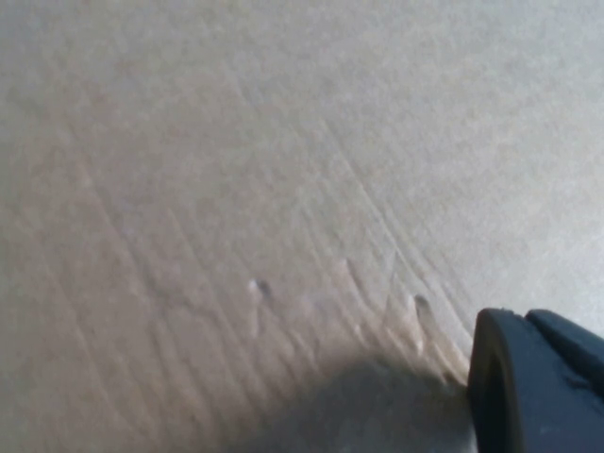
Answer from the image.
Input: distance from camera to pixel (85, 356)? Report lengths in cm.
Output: 6.7cm.
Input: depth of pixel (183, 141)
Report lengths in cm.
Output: 8.4cm.
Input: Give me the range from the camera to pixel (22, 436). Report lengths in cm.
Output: 6.1cm.
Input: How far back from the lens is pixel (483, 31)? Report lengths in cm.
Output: 12.3cm.
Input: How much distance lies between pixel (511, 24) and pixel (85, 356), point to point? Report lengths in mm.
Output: 111mm.
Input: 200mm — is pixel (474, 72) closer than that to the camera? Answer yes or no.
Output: Yes.
